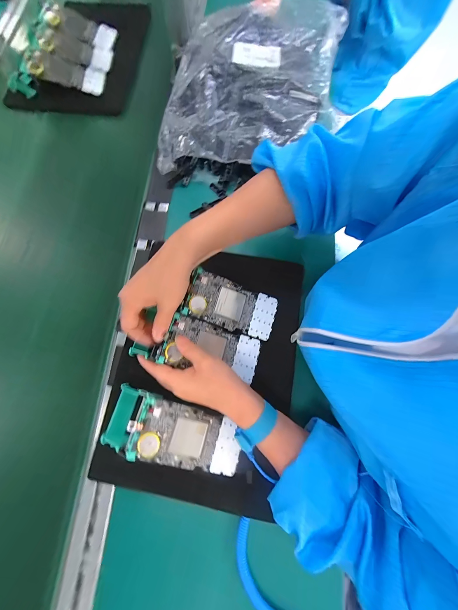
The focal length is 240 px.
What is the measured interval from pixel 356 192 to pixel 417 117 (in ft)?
0.22

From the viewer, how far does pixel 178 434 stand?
0.953 feet

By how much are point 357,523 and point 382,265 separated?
0.26 metres

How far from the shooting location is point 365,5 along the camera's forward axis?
54.0 centimetres

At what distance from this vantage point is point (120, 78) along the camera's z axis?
0.54 metres

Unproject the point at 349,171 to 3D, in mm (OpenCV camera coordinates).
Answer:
(124, -137, 243)

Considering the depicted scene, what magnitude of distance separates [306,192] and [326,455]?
0.962ft

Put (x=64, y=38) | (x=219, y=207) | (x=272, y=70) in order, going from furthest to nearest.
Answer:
1. (x=64, y=38)
2. (x=272, y=70)
3. (x=219, y=207)

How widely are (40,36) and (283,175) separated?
0.64 m

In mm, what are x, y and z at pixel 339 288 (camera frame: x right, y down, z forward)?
(119, -18, 256)

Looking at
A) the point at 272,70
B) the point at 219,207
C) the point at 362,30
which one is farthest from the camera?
the point at 362,30

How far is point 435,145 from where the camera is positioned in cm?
18.8

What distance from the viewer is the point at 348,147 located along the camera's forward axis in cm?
23.9

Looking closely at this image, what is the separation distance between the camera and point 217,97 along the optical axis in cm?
41.9

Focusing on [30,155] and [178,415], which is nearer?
[178,415]

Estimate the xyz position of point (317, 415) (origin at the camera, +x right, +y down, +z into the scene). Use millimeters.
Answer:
(127, 159, 342)

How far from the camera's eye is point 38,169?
0.54 meters

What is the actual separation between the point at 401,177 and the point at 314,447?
0.29 metres

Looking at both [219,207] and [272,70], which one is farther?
[272,70]

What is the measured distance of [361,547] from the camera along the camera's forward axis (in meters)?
0.23

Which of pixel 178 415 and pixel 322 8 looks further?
pixel 322 8

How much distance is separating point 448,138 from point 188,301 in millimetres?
291

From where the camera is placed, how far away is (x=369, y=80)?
2.408 feet
